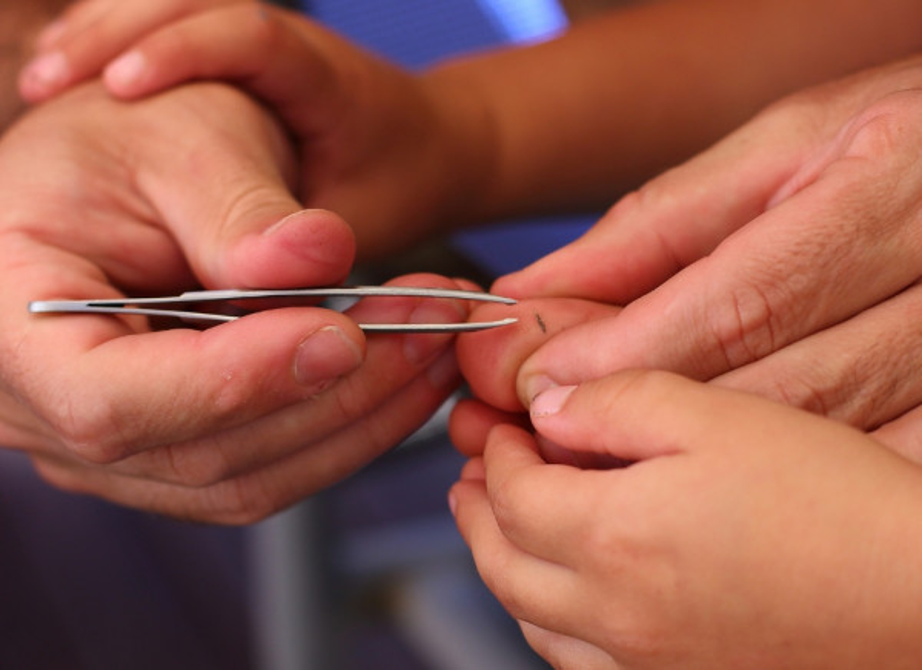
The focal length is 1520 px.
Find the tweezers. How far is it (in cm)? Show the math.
Position in the image: (251, 295)
Opposite edges: (29, 305), (514, 300)
Apparent size = sqrt((514 - 29)^2 + (305 - 300)^2) = 485 px
Actual size ≈ 9.3 cm
Depth = focal length * actual size / apparent size = 1520 * 9.3 / 485 = 29.1 cm
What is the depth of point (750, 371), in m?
0.27
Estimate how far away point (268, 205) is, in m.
0.28
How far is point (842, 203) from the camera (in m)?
0.26
